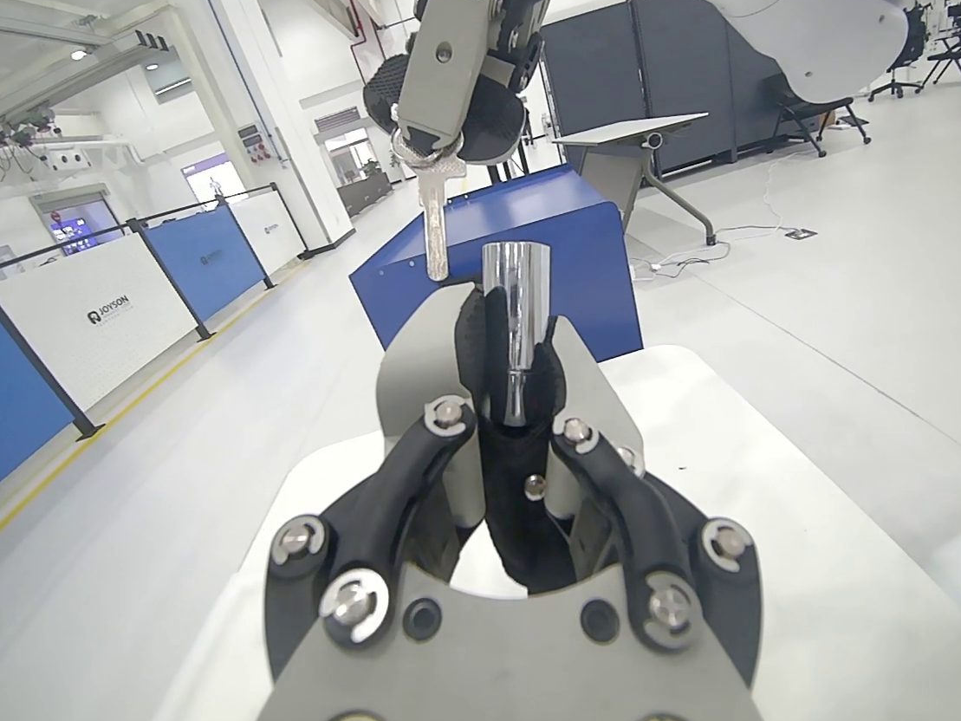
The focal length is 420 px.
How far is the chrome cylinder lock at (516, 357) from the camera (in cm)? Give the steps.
True size ≈ 5.2 cm
Endpoints: (516, 242), (516, 426)
Size in pixels = 426 − 242 = 184 px
Depth = focal length × true size ÷ size in pixels = 420 × 5.2 ÷ 184 = 11.9 cm
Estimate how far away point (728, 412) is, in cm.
45.4
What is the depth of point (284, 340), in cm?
324.6
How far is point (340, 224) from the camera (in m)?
6.227
